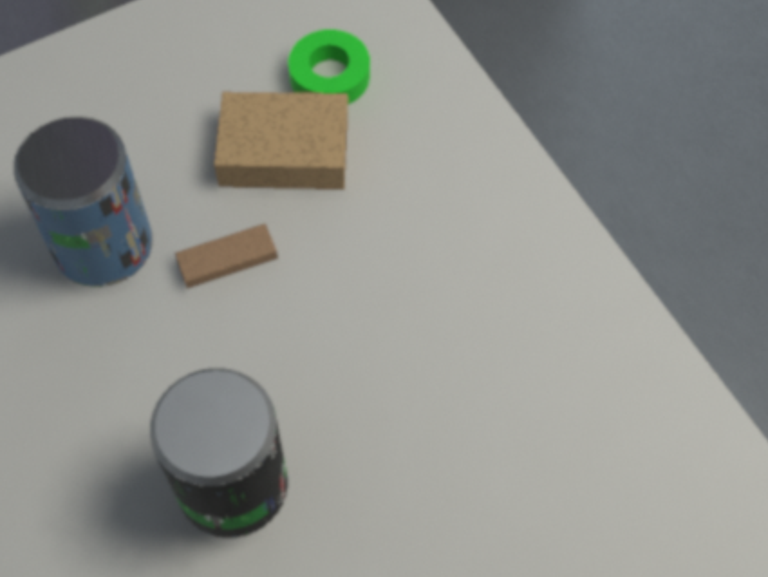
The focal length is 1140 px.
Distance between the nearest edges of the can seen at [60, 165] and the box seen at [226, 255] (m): 0.019
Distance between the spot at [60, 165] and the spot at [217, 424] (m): 0.214
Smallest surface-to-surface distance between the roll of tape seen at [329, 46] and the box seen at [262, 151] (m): 0.008
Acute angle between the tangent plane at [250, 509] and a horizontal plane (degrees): 90
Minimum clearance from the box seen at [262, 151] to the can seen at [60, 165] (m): 0.060
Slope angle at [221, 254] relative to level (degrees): 0
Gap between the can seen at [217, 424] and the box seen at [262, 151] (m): 0.200
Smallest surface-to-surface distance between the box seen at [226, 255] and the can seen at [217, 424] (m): 0.118
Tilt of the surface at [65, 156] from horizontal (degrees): 0
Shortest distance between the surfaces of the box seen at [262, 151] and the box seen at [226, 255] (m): 0.037
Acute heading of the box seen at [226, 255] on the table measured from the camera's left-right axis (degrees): 22
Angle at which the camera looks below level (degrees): 61
